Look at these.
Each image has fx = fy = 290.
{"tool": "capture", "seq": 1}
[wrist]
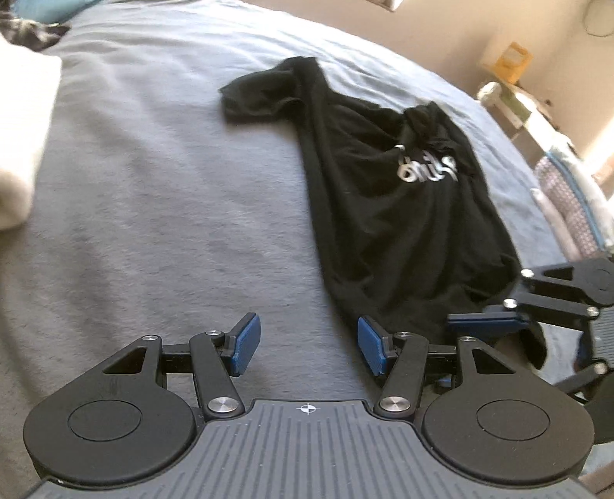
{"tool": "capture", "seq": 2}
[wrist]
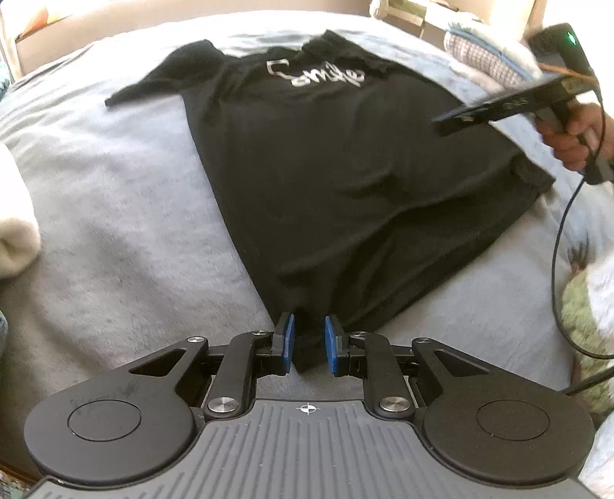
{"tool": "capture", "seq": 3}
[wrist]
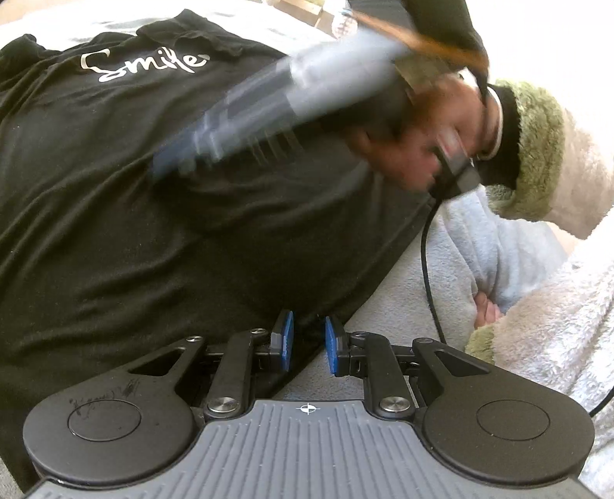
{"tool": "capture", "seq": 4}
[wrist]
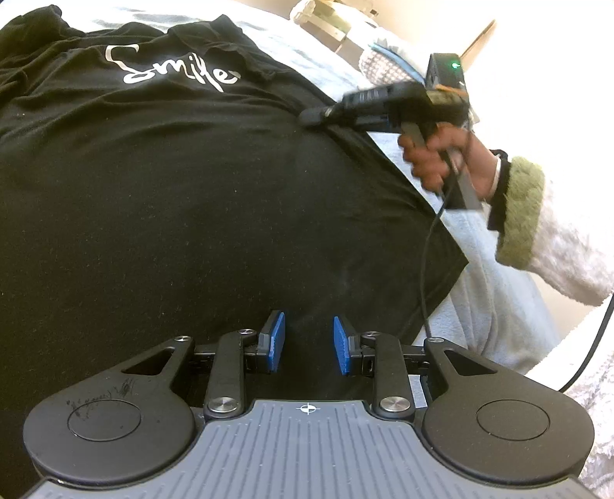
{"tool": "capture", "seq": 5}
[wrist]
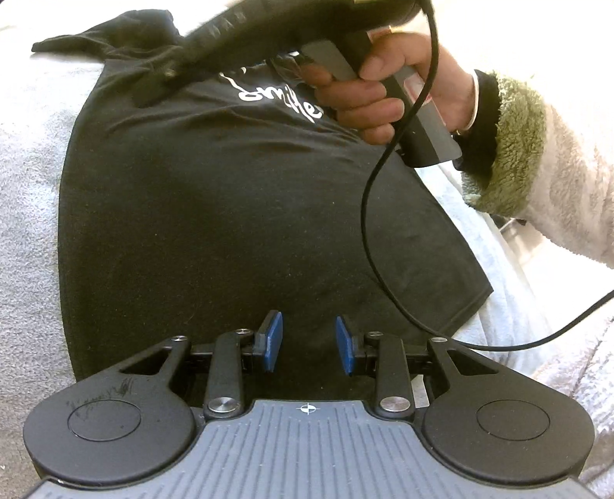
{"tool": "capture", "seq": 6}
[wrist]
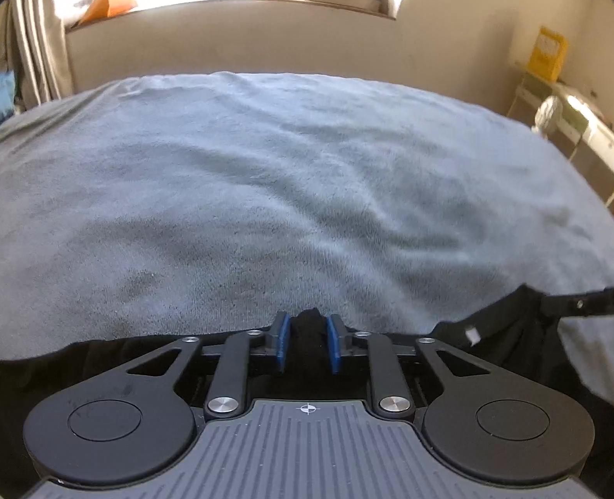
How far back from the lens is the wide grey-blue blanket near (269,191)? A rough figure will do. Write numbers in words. twenty-four centimetres
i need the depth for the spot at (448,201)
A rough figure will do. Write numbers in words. twenty-six centimetres
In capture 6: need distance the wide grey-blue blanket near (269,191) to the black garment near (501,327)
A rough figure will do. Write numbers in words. twenty-one centimetres
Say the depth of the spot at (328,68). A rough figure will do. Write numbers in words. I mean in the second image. thirty-nine centimetres
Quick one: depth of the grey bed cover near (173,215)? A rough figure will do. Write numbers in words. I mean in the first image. nineteen centimetres
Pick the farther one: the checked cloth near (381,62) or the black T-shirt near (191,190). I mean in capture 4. the checked cloth
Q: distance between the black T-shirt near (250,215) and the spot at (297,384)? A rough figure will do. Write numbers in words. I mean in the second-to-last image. eleven centimetres
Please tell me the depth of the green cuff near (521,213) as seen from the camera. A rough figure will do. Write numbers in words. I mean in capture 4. twenty-three centimetres
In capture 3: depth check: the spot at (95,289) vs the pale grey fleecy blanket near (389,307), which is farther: the pale grey fleecy blanket near (389,307)
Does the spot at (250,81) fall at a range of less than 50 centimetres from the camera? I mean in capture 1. yep
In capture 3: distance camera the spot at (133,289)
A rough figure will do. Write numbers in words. twelve centimetres
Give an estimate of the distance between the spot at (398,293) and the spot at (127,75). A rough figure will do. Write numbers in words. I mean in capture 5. thirty-one centimetres
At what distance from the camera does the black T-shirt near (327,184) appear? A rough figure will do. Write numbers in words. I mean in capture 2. twenty-four centimetres
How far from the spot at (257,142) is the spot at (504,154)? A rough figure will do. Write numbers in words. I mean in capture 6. thirty-nine centimetres
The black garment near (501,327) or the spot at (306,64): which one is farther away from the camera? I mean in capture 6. the spot at (306,64)
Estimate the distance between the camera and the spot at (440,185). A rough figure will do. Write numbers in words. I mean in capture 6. twenty-eight centimetres
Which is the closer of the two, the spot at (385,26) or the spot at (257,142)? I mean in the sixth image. the spot at (257,142)
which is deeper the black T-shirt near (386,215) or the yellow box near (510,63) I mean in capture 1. the yellow box
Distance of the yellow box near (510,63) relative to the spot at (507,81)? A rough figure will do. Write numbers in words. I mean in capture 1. twelve centimetres
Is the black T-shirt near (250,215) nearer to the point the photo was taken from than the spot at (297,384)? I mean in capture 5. nope
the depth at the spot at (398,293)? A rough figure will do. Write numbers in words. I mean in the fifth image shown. twenty-four centimetres
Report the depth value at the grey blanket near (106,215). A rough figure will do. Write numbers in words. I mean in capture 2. nineteen centimetres
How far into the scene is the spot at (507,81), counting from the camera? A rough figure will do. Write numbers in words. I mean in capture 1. one hundred seventeen centimetres
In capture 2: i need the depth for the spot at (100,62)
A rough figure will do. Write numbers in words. forty centimetres
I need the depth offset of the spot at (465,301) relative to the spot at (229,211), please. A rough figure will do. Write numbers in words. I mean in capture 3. six centimetres
